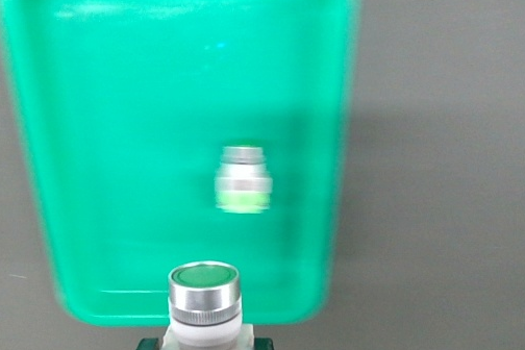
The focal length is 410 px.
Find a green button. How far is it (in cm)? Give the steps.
Pixel: (204, 274)
Opposite edges: (173, 278), (236, 272)
Size in pixels = √((236 − 173)² + (278 − 272)²) = 63 px
Physical size ≈ 2.4 cm
Distance = focal length × physical size ÷ size in pixels = 410 × 2.4 ÷ 63 = 15.6 cm
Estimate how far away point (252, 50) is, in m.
0.34
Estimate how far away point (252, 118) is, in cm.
36.1
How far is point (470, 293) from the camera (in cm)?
45.0
